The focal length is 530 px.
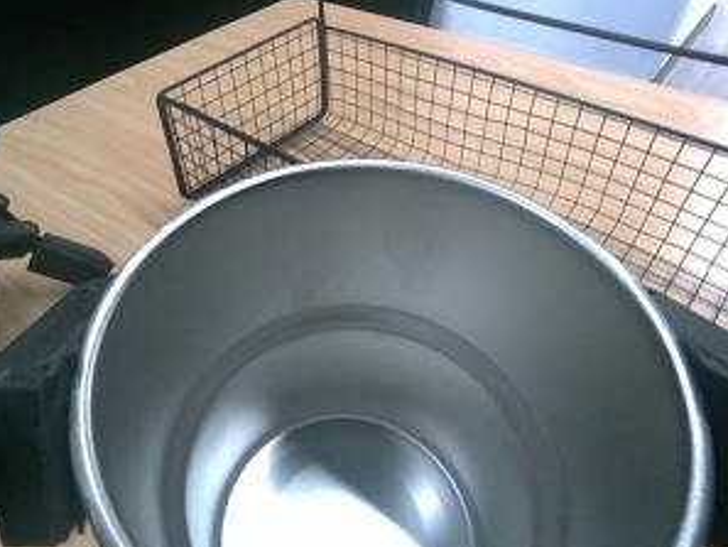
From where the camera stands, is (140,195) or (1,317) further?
(140,195)

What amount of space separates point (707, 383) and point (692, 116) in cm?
45.0

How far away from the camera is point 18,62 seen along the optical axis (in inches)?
39.22

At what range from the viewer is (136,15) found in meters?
1.161

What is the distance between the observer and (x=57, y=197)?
358 mm

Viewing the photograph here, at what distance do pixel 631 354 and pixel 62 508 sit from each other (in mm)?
81

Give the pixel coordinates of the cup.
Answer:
(381, 344)

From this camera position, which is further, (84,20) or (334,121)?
(84,20)

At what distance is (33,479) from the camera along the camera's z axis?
62mm

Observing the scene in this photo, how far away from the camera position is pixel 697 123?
437mm

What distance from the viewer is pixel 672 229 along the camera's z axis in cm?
34.4

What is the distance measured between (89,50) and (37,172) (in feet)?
2.979

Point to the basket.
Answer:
[552,136]

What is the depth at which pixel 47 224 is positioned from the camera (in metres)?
0.338

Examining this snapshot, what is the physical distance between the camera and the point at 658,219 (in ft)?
1.149

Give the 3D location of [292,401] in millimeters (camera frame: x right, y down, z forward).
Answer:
(-15, 27, 111)

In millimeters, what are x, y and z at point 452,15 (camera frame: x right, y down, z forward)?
(314, -936, 1966)

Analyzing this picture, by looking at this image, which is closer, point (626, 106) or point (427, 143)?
point (427, 143)

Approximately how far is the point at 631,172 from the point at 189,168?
312 millimetres
